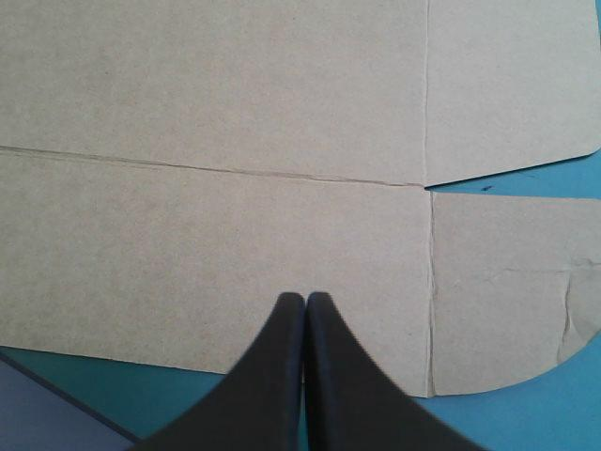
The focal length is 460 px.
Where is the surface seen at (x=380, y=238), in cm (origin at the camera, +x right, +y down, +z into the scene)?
(4.1, 1.7, 23.1)

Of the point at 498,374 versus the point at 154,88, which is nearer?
the point at 498,374

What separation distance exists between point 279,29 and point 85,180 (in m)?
0.141

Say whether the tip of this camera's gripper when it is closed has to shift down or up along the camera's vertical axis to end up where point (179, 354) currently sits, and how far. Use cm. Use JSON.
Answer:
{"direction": "down", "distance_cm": 3.6}

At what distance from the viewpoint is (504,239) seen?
0.230m

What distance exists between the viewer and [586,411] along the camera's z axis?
0.659ft

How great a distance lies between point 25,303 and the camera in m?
0.220

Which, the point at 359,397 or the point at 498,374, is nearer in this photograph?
the point at 359,397

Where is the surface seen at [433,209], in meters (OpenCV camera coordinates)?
(0.068, 0.003, 0.237)

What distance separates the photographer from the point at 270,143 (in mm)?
252

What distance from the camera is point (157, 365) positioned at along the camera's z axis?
0.210 meters

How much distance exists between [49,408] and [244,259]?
0.106 m

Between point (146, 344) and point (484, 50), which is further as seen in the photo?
point (484, 50)

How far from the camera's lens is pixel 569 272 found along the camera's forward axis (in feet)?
0.733

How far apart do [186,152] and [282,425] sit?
0.203m

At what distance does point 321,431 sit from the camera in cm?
7.0

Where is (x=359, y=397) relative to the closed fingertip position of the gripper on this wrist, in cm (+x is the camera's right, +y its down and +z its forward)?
(0.8, -0.2, -4.9)

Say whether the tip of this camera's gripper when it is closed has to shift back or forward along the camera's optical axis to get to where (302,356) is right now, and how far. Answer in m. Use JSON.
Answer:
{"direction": "back", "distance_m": 0.023}

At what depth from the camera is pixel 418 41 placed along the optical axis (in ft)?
0.909

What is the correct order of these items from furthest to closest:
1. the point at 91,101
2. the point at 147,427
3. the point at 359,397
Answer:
the point at 91,101 > the point at 147,427 > the point at 359,397

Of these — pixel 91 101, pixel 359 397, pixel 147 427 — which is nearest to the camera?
pixel 359 397

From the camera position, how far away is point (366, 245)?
0.753ft

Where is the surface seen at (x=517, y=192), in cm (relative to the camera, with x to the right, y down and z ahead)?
(11.2, -0.6, 24.0)

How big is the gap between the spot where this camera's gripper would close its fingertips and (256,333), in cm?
9.8

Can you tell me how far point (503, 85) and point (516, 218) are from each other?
80 millimetres

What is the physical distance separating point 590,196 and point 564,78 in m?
0.073

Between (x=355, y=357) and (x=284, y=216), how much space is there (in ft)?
0.497
